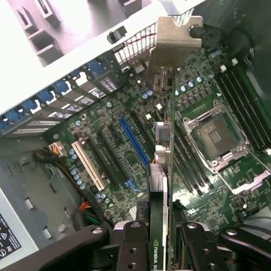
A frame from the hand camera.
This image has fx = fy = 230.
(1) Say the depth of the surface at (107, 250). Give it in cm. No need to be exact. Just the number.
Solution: 9
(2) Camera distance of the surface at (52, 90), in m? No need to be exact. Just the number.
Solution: 0.25
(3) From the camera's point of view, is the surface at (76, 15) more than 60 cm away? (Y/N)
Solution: N
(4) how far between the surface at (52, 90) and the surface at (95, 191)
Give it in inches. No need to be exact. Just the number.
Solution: 7
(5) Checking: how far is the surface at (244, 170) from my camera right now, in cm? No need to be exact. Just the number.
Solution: 35
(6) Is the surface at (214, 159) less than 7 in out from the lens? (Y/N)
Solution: N
